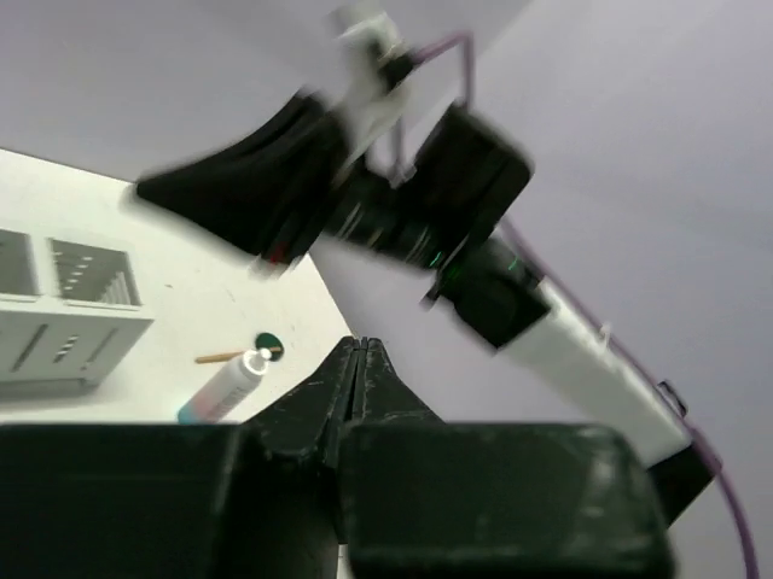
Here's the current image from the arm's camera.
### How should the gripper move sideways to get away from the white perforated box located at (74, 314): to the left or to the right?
Right

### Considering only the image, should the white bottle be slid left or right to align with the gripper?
Right

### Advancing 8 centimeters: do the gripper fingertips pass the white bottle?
No

